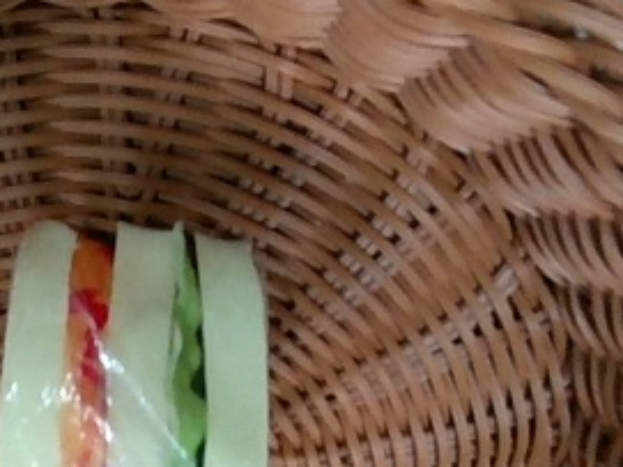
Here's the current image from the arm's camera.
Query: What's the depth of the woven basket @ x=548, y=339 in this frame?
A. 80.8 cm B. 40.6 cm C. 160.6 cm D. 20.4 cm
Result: D
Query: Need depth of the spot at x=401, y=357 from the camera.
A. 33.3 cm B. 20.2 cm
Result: B
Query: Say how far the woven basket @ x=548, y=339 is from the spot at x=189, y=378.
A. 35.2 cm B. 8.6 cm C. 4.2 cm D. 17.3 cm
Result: B
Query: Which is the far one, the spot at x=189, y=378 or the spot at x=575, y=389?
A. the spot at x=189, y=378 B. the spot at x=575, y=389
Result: B
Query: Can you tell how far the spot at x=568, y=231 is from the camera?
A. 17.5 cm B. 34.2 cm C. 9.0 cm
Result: A
